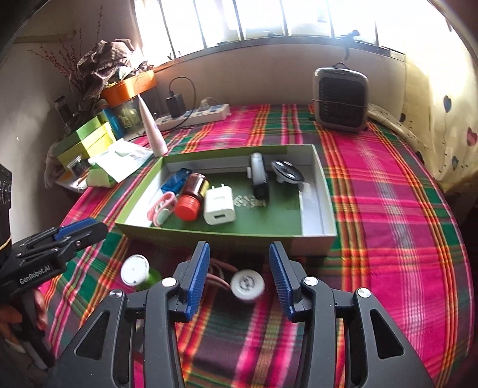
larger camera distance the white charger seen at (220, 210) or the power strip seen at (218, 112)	power strip
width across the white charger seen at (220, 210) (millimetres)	33
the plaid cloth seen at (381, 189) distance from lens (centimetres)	19.8
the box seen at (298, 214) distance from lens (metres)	0.198
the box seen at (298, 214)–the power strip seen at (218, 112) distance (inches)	14.5
